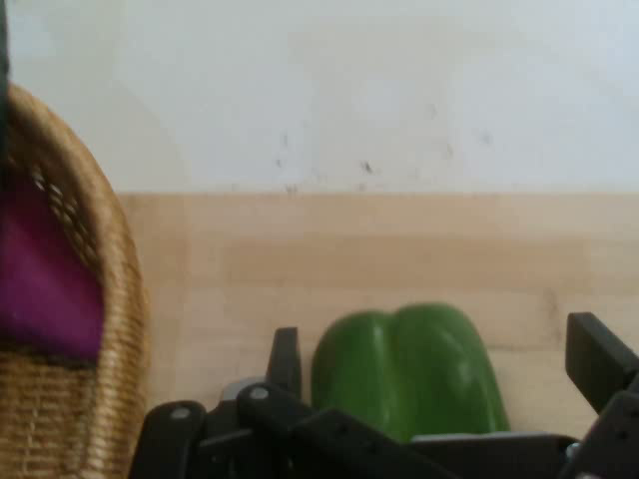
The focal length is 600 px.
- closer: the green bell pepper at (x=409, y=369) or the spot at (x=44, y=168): The green bell pepper at (x=409, y=369)
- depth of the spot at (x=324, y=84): 32 cm
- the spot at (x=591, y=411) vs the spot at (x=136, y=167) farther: The spot at (x=136, y=167)
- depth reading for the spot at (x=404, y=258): 27 cm
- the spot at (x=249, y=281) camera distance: 27 cm
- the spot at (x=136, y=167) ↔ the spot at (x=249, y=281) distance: 9 cm
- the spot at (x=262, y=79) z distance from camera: 32 cm
